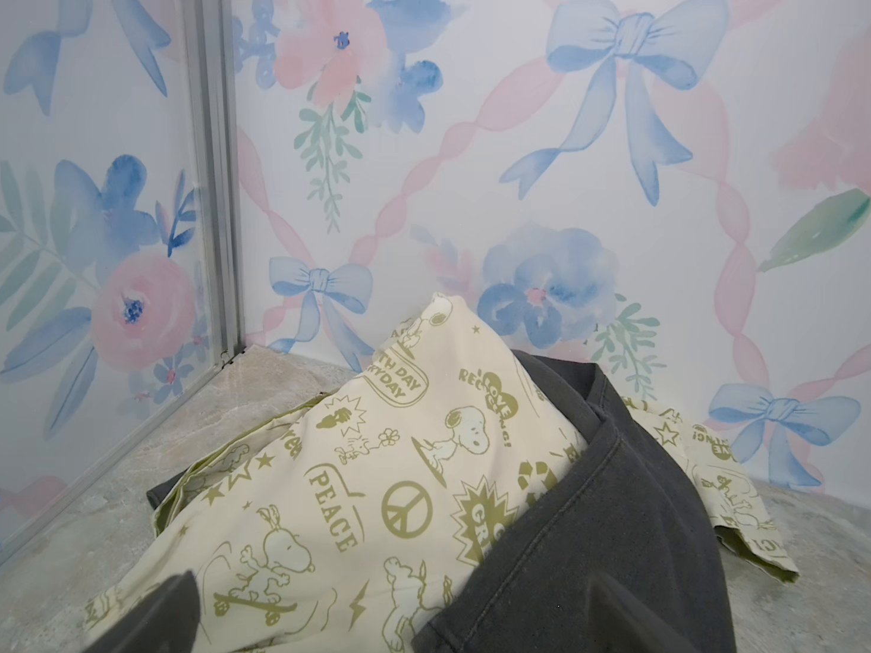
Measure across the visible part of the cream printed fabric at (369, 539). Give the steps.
Real size: about 17.6 cm
Edge pixels: (236, 441), (451, 600)
Size in the image = sqrt((451 - 236)^2 + (600 - 441)^2) = 267 px
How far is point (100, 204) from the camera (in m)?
0.350
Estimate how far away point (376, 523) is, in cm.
23.7
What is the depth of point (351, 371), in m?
0.542
